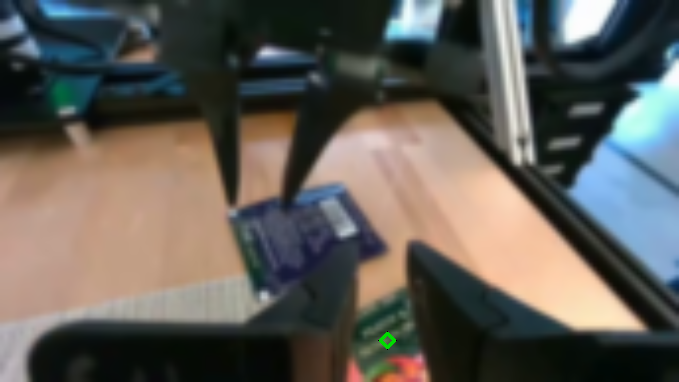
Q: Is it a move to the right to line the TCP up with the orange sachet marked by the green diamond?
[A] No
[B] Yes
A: B
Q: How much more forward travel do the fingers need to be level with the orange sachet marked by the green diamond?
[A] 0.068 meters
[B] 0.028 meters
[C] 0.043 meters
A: B
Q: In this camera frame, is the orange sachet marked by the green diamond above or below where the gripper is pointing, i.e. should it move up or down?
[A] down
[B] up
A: A
